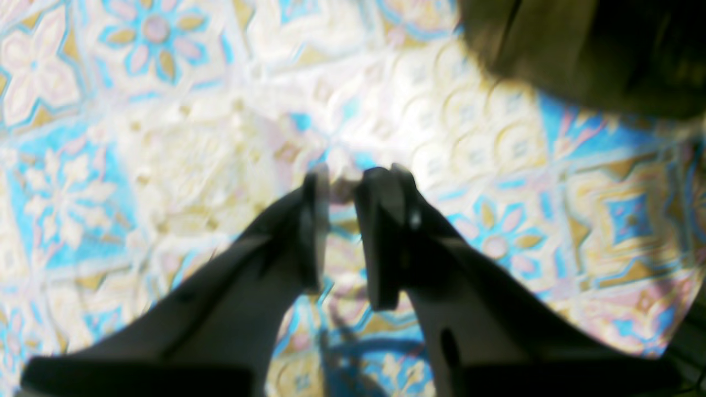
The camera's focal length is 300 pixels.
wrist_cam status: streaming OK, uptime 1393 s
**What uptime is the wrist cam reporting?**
It's reporting an uptime of 1393 s.

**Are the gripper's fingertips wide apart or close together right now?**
They're close together, nearly shut.

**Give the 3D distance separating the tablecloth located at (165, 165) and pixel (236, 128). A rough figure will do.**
0.06 meters

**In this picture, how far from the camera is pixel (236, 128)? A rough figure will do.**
0.20 meters

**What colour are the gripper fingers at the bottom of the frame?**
They're black or very dark grey.

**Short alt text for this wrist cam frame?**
Gripper over a patterned tile-print surface

